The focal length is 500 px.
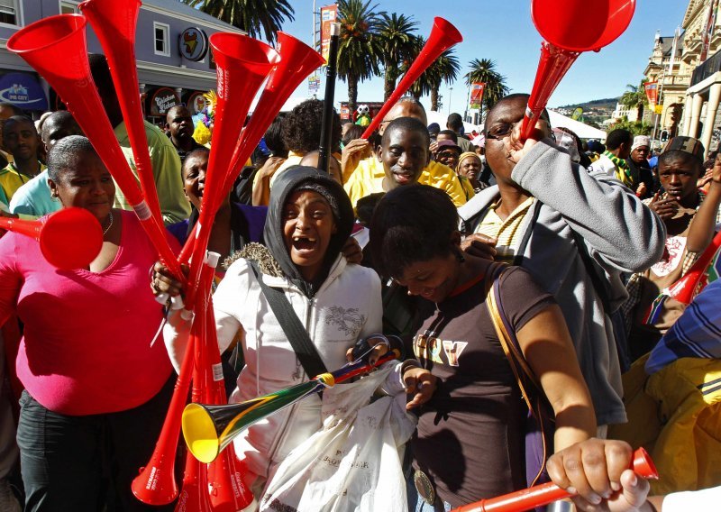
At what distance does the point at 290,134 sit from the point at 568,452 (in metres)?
3.14

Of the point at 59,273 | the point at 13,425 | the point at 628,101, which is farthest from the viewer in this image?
the point at 628,101

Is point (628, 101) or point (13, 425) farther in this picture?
point (628, 101)

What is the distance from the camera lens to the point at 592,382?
1.56 metres

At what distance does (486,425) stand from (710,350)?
93 cm

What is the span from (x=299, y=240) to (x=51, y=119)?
2402 mm

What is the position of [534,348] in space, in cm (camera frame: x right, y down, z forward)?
(47, 25, 135)

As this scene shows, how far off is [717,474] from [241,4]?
37.3m

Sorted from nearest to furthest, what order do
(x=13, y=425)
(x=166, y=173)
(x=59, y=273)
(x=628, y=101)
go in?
(x=59, y=273) → (x=13, y=425) → (x=166, y=173) → (x=628, y=101)

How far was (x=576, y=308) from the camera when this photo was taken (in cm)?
156

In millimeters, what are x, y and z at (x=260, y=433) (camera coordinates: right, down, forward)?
(-366, 646, 1835)

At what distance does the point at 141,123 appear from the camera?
1.52m

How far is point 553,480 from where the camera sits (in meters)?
1.05

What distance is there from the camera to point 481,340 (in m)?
1.49

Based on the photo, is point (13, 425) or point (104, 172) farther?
point (13, 425)

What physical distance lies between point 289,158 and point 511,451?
281 cm

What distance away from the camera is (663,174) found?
351 cm

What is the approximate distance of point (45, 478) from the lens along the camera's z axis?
2.09 m

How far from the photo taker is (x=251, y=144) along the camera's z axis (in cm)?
165

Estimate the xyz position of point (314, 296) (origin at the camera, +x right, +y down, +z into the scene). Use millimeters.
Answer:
(-178, 154, 1927)

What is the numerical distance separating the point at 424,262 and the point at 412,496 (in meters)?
0.92

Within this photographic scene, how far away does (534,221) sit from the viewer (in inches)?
65.6

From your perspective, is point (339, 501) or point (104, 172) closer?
point (339, 501)
